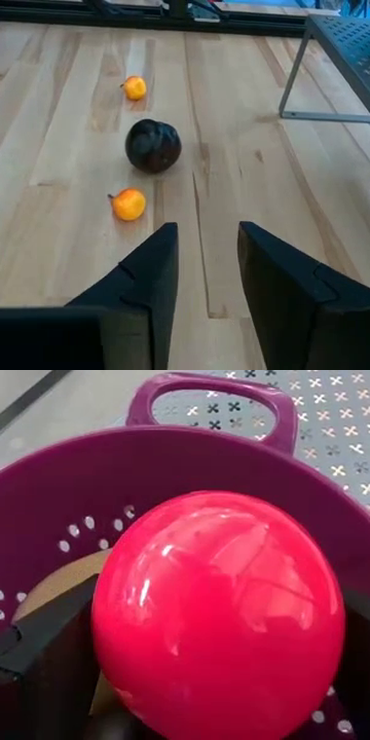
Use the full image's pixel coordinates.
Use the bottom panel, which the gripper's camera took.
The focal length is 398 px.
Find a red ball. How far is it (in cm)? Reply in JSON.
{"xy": [214, 605], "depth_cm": 6.9}
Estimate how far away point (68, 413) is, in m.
1.557
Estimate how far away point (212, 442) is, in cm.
11.8
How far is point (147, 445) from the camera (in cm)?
12.3
